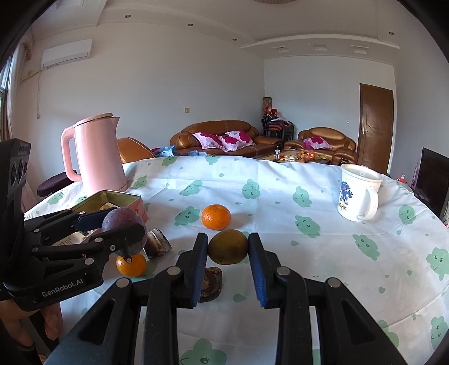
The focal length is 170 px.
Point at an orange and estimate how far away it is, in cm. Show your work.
Position in the image: (215, 216)
Edge pixels: (201, 216), (230, 218)
Span in pixels = sqrt((230 - 201)^2 + (218 - 216)^2) = 29 px
True span: about 4.7 cm
Depth = focal length * true span / span in pixels = 170 * 4.7 / 29 = 27.6 cm
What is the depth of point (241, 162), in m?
0.445
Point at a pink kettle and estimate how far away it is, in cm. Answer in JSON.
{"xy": [94, 133], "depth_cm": 32.0}
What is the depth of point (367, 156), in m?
2.926
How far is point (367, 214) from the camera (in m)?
0.230
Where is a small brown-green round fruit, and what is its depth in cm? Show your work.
Position in the image: (228, 247)
Edge pixels: (228, 229), (228, 264)
Span in pixels = 264 - 229 = 35 px
True span: about 2.5 cm
Depth = focal length * true span / span in pixels = 170 * 2.5 / 35 = 12.1 cm
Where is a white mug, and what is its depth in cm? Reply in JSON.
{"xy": [361, 183], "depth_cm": 24.1}
